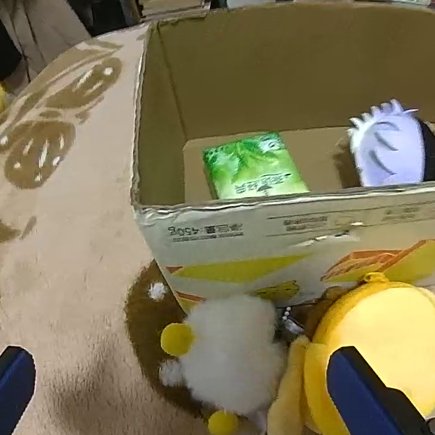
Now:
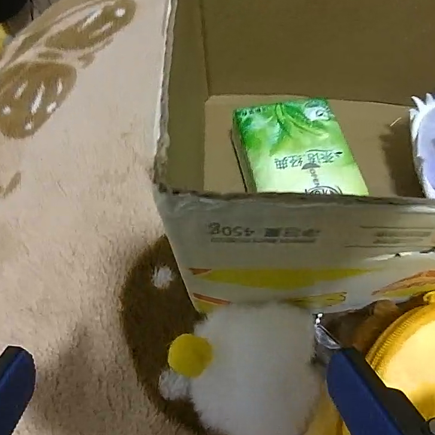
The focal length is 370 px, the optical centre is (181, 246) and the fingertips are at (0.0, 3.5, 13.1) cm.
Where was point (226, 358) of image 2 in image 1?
[205, 338]
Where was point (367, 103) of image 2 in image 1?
[315, 129]
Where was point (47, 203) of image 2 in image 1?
[60, 241]
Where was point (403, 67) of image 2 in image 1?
[345, 92]
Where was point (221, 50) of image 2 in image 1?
[190, 103]
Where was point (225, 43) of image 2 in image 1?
[192, 97]
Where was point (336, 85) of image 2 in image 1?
[291, 117]
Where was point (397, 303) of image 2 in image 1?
[347, 288]
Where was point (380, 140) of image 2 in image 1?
[334, 159]
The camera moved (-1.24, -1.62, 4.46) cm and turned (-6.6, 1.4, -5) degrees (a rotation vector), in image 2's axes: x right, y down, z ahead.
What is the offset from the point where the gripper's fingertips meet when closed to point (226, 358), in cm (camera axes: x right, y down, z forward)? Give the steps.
Match in image 1: (205, 338)
Lens distortion: small
With the camera's turn undone = (205, 338) rotated by (6.6, -1.4, 5) degrees = (189, 295)
Disparity in y = 295 - 358 = -63 px
Pixels from centre = 295 - 246 = 49 px
Depth = (focal length * move down - pixels from centre * move ahead) / disparity = (370 * (-1.62) - 49 * 4.46) / (-63) = (-599.4 - 218.54) / (-63) = -817.94 / (-63) = 13.0 cm
Right of the camera ~ 1.6 cm
Down from the camera ~ 4.1 cm
From the fingertips = (right, down, depth) - fingertips = (1.6, 4.1, 13.0) - (0.0, 3.5, 13.1) = (1.6, 0.6, -0.1) cm
Between the fingers? yes
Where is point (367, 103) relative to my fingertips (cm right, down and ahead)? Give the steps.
Match in image 1: (315, 129)
Lens distortion: too large to triangulate
Depth ~ 21.1 cm
Right of the camera ~ 12.4 cm
Down from the camera ~ -9.6 cm
From the fingertips = (right, down, depth) - fingertips = (12.4, -9.6, 21.1) - (0.0, 3.5, 13.1) = (12.4, -13.1, 8.0) cm
Between the fingers? no
